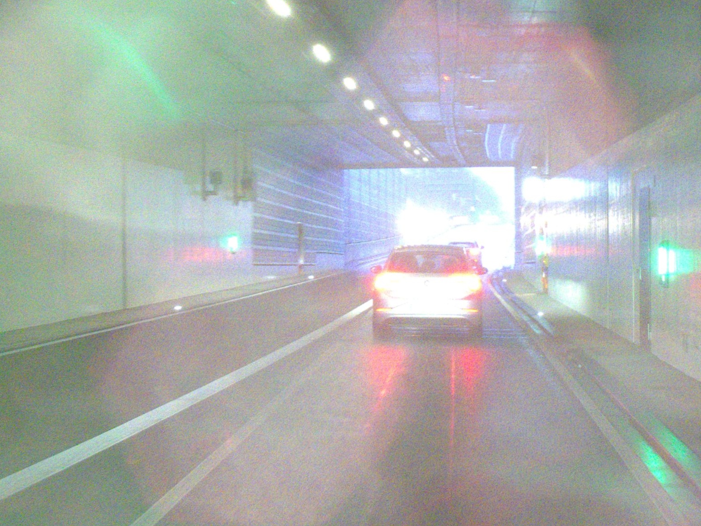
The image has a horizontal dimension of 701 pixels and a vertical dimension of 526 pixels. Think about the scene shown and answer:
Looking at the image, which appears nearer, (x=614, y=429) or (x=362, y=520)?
(x=362, y=520)

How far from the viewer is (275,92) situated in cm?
3739

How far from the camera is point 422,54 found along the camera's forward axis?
1168 inches

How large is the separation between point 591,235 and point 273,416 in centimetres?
1912

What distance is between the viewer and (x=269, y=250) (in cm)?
4929

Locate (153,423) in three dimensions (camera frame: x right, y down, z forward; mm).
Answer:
(-1607, 1302, 12820)

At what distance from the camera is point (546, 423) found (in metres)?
13.4

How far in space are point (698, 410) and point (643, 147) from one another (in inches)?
356

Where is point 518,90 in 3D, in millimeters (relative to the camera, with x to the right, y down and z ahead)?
(3959, -4039, 36781)

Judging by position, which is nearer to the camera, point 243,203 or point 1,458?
point 1,458

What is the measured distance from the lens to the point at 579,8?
78.5ft

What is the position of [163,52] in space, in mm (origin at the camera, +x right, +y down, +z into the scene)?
(-3501, -3900, 29321)

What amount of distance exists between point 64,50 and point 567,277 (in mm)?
17306

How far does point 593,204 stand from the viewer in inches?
1233

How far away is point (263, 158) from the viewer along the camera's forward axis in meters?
48.2

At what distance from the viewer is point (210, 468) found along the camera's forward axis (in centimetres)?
1031

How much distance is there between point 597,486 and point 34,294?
16057mm

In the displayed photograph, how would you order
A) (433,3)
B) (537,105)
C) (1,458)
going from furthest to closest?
(537,105), (433,3), (1,458)

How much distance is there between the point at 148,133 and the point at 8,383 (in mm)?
16730

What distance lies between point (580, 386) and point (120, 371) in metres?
5.15

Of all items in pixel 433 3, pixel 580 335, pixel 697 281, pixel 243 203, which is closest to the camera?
pixel 697 281

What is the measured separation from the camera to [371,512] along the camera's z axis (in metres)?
8.88

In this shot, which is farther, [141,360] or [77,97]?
[77,97]
